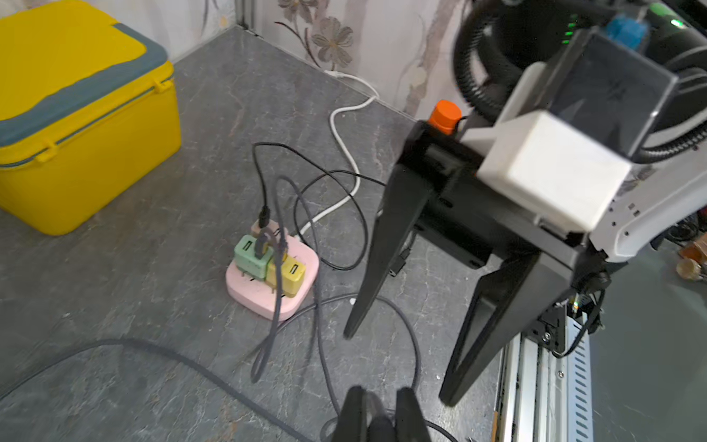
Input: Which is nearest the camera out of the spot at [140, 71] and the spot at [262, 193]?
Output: spot at [140, 71]
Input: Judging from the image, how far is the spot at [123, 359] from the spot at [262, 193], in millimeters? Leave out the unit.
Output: 266
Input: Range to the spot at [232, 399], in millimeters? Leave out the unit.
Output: 411
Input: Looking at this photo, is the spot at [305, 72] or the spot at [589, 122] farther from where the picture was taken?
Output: spot at [305, 72]
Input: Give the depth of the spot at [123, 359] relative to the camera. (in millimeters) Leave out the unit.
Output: 409
